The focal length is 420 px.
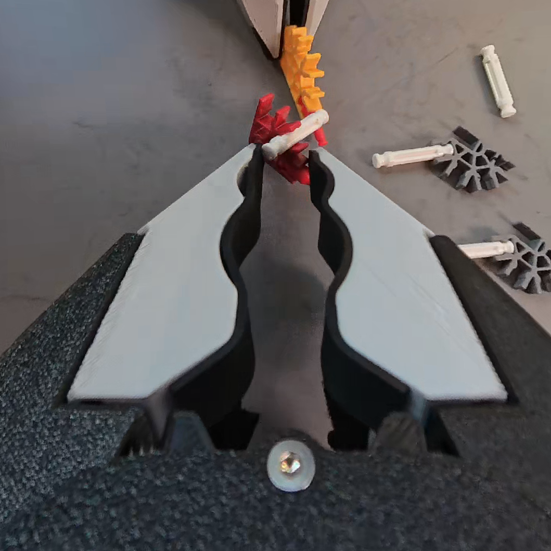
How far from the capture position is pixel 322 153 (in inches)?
4.89

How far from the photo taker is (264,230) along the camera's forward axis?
15.9cm

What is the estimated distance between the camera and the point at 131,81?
15.7cm

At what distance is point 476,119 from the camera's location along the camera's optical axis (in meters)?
0.170

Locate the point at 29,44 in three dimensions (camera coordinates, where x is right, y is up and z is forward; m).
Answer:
(-0.097, 0.092, 0.154)

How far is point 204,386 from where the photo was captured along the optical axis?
0.072m

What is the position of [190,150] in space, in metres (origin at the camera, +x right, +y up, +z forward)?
(-0.033, 0.050, 0.158)

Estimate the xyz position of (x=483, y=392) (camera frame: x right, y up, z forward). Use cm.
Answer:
(3.2, -1.7, 6.8)

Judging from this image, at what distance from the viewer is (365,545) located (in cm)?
5.1

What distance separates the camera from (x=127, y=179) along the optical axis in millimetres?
155

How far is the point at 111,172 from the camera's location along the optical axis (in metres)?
0.154

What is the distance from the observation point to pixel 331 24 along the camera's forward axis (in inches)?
6.57
